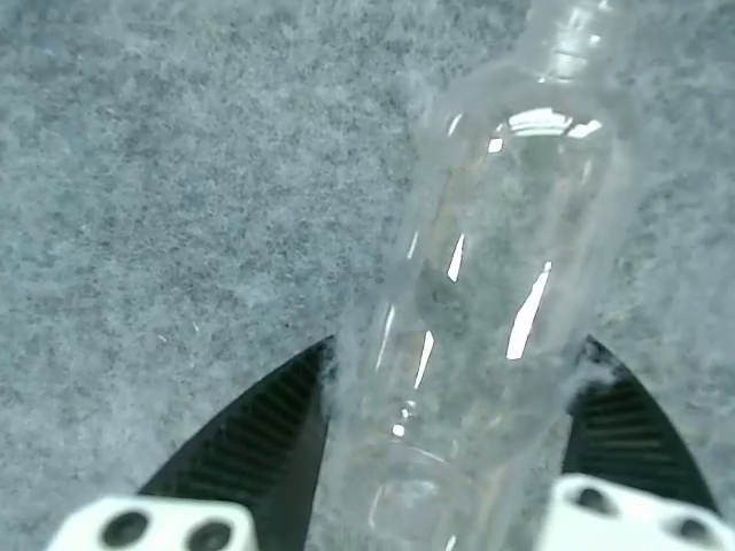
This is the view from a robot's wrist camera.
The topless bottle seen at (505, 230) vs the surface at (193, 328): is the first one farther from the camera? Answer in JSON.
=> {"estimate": false}
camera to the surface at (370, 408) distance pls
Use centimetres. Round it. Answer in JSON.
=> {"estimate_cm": 12}
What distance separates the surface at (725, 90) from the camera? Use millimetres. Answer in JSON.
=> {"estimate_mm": 112}
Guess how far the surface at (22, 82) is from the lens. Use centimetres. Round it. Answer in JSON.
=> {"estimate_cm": 13}
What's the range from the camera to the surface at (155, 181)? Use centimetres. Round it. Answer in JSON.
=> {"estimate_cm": 13}
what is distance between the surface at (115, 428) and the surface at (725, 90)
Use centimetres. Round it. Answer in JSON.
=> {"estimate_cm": 17}
